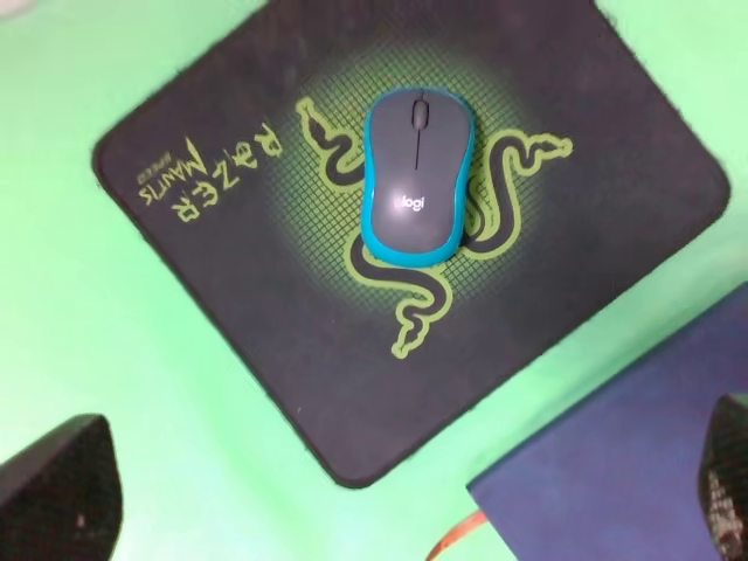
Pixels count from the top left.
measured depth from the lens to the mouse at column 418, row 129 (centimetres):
37
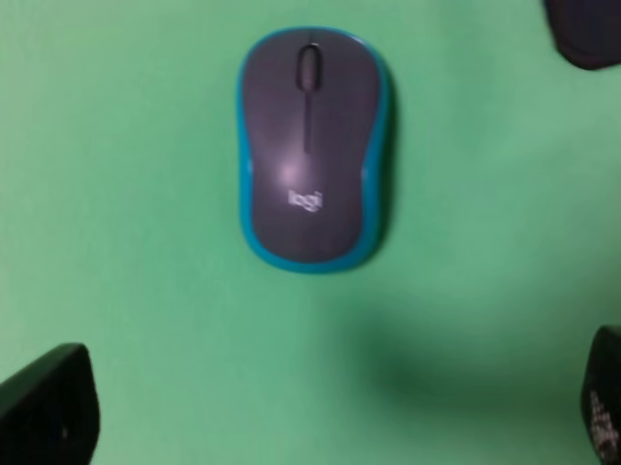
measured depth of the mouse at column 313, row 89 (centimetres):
22
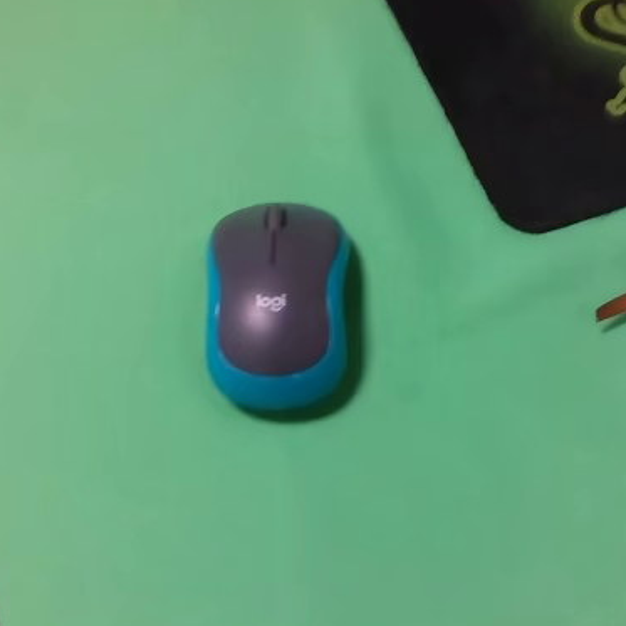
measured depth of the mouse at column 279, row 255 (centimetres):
40
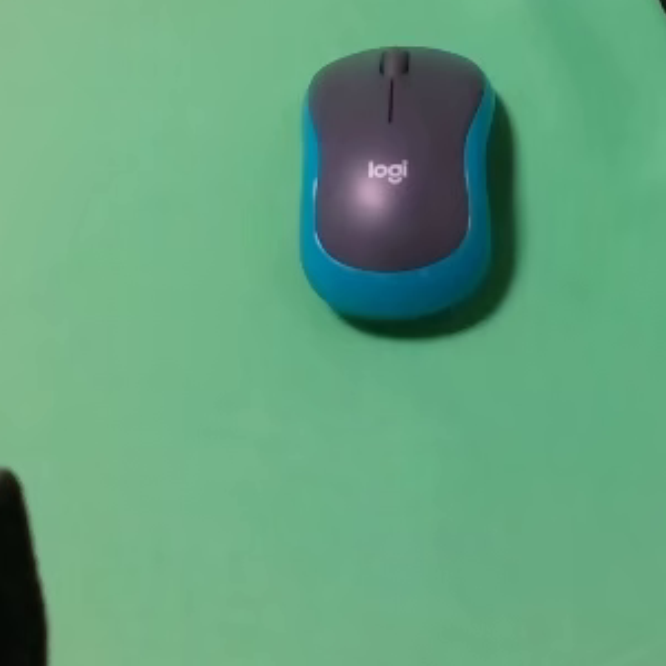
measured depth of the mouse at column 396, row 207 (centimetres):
37
